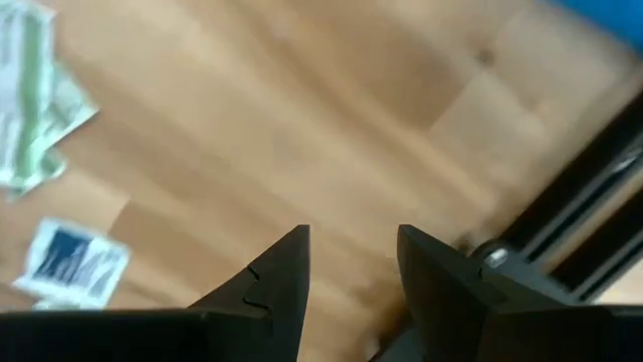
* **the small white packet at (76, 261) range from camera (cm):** 18.6
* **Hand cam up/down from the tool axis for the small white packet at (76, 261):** down
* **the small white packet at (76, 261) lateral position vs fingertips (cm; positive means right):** -15.6
